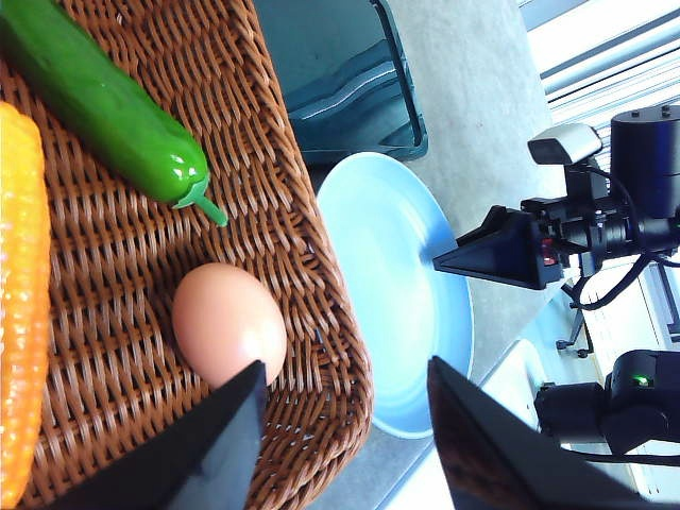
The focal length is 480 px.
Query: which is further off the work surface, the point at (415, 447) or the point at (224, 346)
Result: point at (224, 346)
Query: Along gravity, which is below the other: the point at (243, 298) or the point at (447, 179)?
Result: point at (447, 179)
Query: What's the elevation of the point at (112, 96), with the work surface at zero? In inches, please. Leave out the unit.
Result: 1.4
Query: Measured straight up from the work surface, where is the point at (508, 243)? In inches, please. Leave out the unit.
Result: 3.1
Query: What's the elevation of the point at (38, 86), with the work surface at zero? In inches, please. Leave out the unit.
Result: 0.7
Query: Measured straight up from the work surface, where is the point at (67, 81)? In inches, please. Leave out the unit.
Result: 1.1
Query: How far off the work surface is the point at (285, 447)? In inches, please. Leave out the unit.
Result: 1.5
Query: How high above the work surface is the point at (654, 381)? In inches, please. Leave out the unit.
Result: 5.0
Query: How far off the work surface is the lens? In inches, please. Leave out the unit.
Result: 8.3
